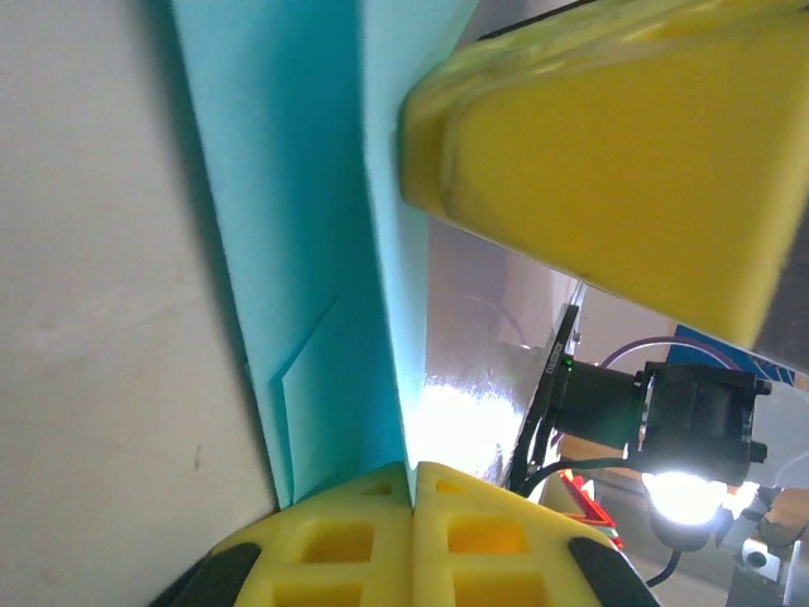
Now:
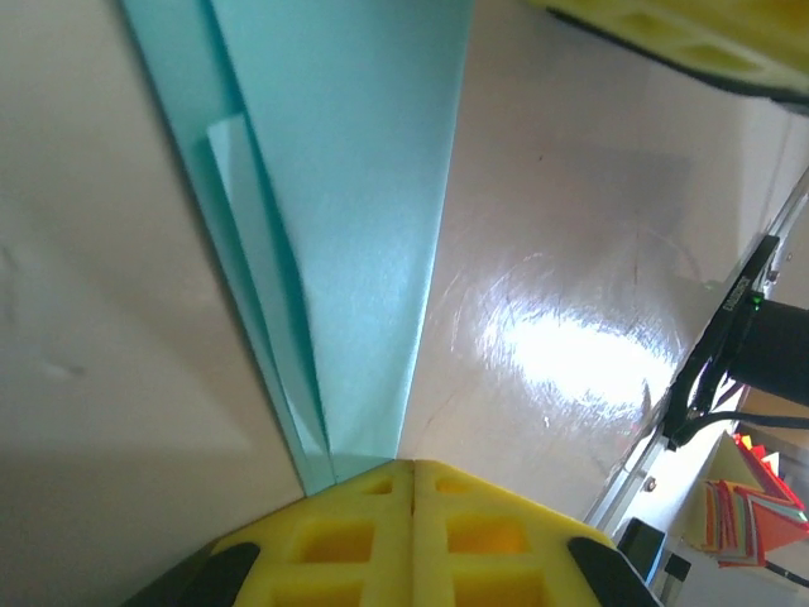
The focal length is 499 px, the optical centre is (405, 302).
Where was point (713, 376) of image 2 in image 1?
[544, 432]
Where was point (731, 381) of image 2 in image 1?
[555, 433]
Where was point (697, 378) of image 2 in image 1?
[533, 437]
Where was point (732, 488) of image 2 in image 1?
hidden
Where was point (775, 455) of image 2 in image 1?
[590, 482]
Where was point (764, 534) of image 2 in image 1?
hidden
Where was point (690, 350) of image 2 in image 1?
[526, 414]
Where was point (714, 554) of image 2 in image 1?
hidden
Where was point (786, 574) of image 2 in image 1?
hidden
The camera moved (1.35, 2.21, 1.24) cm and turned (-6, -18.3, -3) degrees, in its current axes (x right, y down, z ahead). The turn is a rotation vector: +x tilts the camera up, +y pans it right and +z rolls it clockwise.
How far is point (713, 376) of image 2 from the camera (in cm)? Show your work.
Match in image 1: (544, 432)
Lens distortion: small
With the camera's turn undone = (544, 432) rotated by (6, 18.3, 3) degrees = (726, 405)
Disparity in y = 405 − 376 = 29 px
Pixels from centre = 405 − 302 = 103 px
Depth = (focal length × move down − pixels from centre × move ahead) / disparity = (499 × 2.21 − 103 × 1.24) / 29 = (1102.79 − 127.72) / 29 = 975.07 / 29 = 33.6 cm
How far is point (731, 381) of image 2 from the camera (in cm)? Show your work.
Match in image 1: (555, 433)
Lens distortion: small
With the camera's turn undone = (555, 433) rotated by (6, 18.3, 3) degrees = (741, 408)
Disparity in y = 408 − 381 = 27 px
Pixels from centre = 408 − 302 = 106 px
Depth = (focal length × move down − pixels from centre × move ahead) / disparity = (499 × 2.21 − 106 × 1.24) / 27 = (1102.79 − 131.44) / 27 = 971.35 / 27 = 36.0 cm
